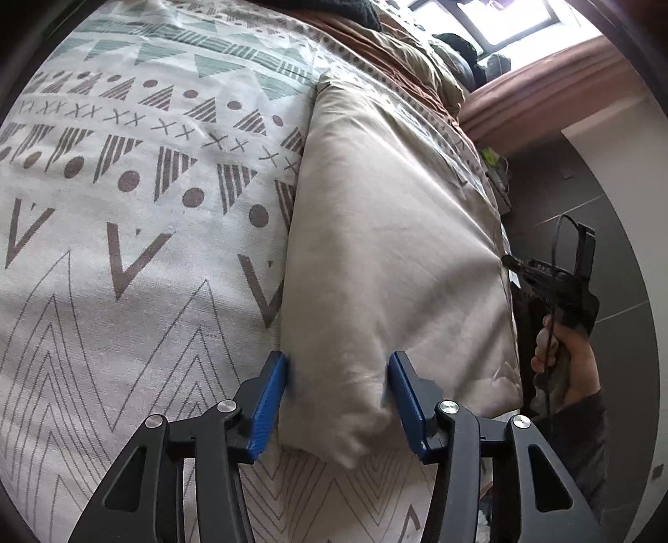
Can you tell how far the spot at column 158, row 457 is from the camera (cm)?
=> 4.8
i need the depth for the spot at column 254, row 438
(Unit: cm)
=> 6.8
From where this photo was taken, how far away is the spot at column 253, row 267 (cm)?
=> 13.9
What's the range from the camera to the spot at column 356, row 219 (cm)?
=> 14.2
please estimate depth for the spot at column 456, row 175
(Unit: cm)
=> 30.3
Looking at this photo, what's the depth of the spot at column 505, row 154 (cm)?
=> 133.6
From the camera, how far is the spot at column 170, row 447 (cm)?
=> 5.8
Judging from the image, how far is the spot at column 456, row 175 from the spot at column 356, row 219 (cm)?
=> 25.4
